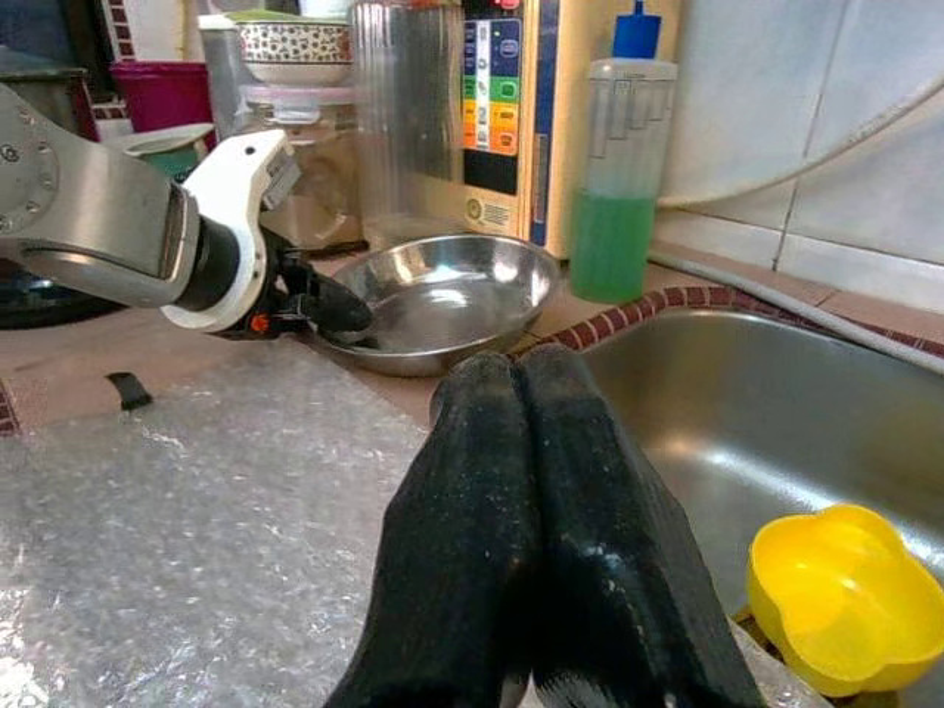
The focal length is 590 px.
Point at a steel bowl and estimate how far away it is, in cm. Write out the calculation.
Position in the image: (457, 295)
Edges: (322, 342), (556, 264)
Apparent size = √((556 - 322)² + (342 - 264)²) = 247 px
Real size ≈ 17.1 cm
Distance = focal length · real size / apparent size = 590 · 17.1 / 247 = 40.8 cm
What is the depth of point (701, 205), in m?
0.573
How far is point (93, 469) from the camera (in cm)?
25.9
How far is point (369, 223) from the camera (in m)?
0.549
